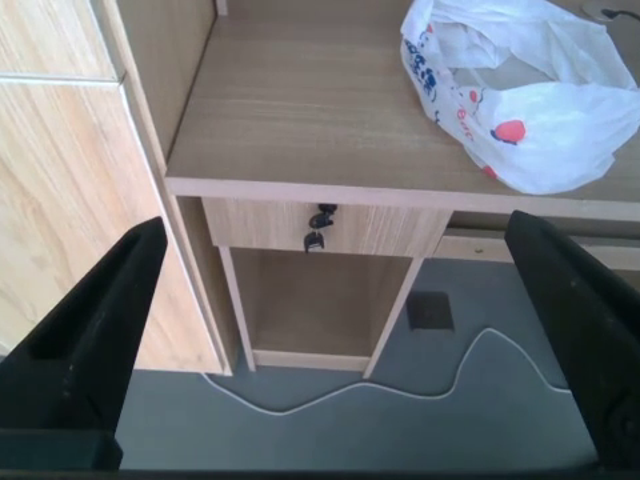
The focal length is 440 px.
**Question:** Camera distance of the surface at (560, 408)? No need to be exact. Say it as you would aloud.
**Answer:** one hundred two centimetres

**Question:** Camera distance of the surface at (379, 459)? No need to be exact. Say it as you would aloud.
**Answer:** ninety-five centimetres

**Question:** Camera distance of the surface at (355, 283)? No need to be exact. Say it as you would aloud.
**Answer:** one hundred one centimetres

**Question:** Camera distance of the surface at (102, 195)? No need to be exact. Say it as you would aloud.
**Answer:** forty-six centimetres

**Question:** Camera distance of the surface at (267, 64)? No need to be exact. Say it as you would aloud.
**Answer:** fifty-six centimetres

